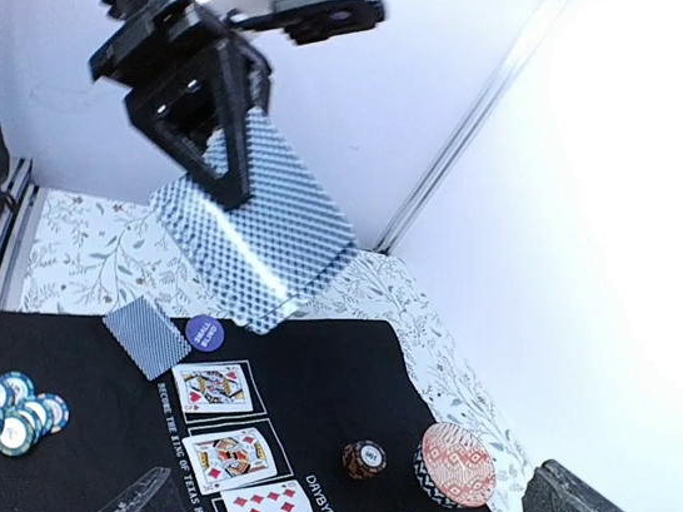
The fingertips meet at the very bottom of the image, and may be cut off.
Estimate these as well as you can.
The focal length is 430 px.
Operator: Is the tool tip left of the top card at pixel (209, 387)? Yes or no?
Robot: No
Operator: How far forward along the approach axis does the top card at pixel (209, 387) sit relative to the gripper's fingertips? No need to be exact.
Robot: About 0.27 m
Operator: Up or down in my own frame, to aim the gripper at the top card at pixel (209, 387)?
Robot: Down
